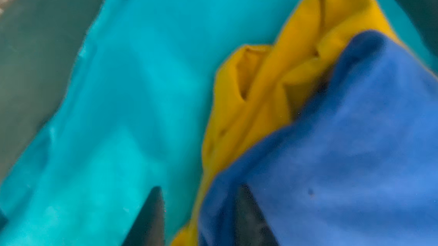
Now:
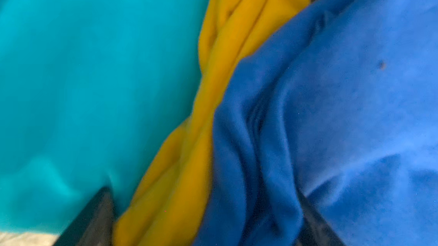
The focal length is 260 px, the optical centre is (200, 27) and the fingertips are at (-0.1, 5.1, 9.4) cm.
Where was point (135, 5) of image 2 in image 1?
[163, 121]
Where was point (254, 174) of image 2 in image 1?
out of view
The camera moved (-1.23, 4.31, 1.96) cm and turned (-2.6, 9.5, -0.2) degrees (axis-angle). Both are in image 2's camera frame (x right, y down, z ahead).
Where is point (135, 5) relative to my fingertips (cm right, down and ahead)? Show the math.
Same point in image 1: (163, 121)
Lens distortion: small, but non-square pixels can throw off triangulation
Estimated depth ≈ 9.8 cm
Right of the camera = (x - centre x) · depth / focal length = (135 - 200) · 9.8 / 260 = -2.5 cm
Down from the camera = (y - centre y) · depth / focal length = (5 - 27) · 9.8 / 260 = -0.8 cm
From the fingertips = (right, down, depth) - fingertips = (-2.5, -0.8, 9.8) - (-0.1, 5.1, 9.4) = (-2.4, -5.9, 0.4) cm
If I closed now, would that point be between the fingertips? no
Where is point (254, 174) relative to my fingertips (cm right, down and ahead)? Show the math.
Same point in image 1: out of view, so can't triangulate
Estimated depth ≈ 8.2 cm
Right of the camera ≈ 1.7 cm
Down from the camera ≈ 4.3 cm
From the fingertips = (right, down, depth) - fingertips = (1.7, 4.3, 8.2) - (-0.1, 5.1, 9.4) = (1.8, -0.8, -1.2) cm
If I closed now, would that point be between the fingertips? maybe
